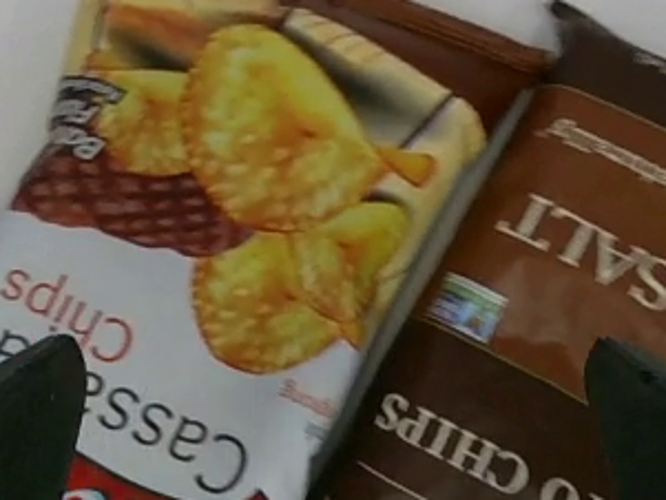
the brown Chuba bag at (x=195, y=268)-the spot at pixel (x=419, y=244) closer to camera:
brown Chuba bag at (x=195, y=268)
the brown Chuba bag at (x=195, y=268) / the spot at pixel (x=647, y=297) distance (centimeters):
15.2
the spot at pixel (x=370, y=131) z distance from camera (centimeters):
28.9
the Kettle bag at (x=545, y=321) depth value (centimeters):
29.7
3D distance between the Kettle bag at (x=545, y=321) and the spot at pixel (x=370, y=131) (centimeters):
8.9
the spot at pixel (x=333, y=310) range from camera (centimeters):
28.2
